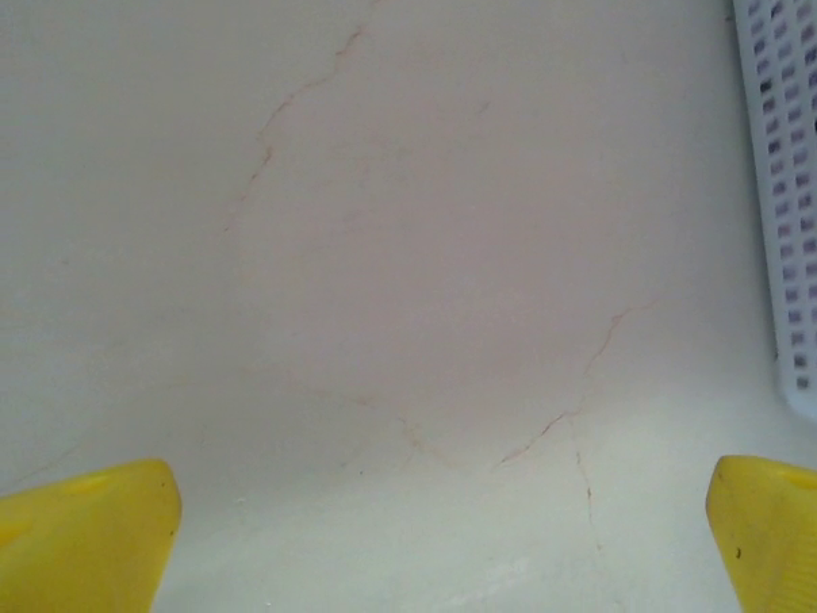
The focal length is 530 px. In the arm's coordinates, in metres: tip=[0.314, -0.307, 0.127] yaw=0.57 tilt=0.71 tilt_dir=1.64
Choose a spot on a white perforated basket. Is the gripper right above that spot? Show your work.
White perforated basket: pixel (801, 11)
Spot straight below the gripper: (330, 430)
Offset right in the picture ≈ 0.201 m
Offset up in the picture ≈ 0.181 m
Picture right, in the arm's axes = (cos(yaw), sin(yaw)) = (cos(0.57), sin(0.57)) = (0.842, 0.540)
Picture up, in the arm's axes = (-sin(yaw), cos(yaw)) = (-0.540, 0.842)
Move = offset right · picture right + offset up · picture up = 0.201 · (0.842, 0.540) + 0.181 · (-0.540, 0.842) = (0.072, 0.261) m
New position = tip + move = (0.314, -0.307) + (0.072, 0.261) = (0.386, -0.046) m
Distance to move = √(0.072² + 0.261²) = 0.271 m
Lined up (within 0.02 m)? 0.271 ≥ 0.02, so no
